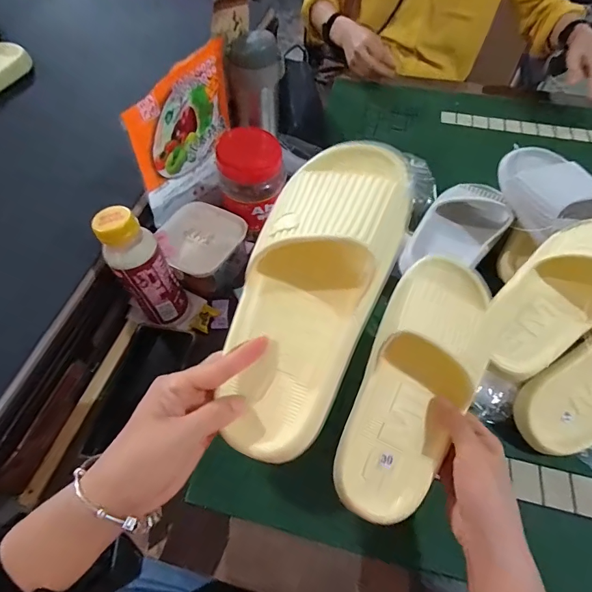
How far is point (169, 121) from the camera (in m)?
0.486
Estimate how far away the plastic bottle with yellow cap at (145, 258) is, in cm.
44.5
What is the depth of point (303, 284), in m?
0.255
